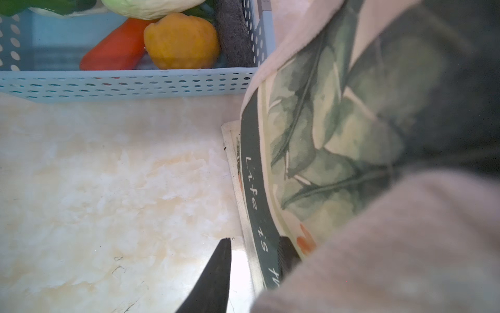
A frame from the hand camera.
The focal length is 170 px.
* **Image-frame vertical shift to point the jaws at the blue basket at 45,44:** up
* **the cabbage at 136,12 side relative to gripper (left/right):** left
* **end effector approach distance the blue basket:** 19 cm
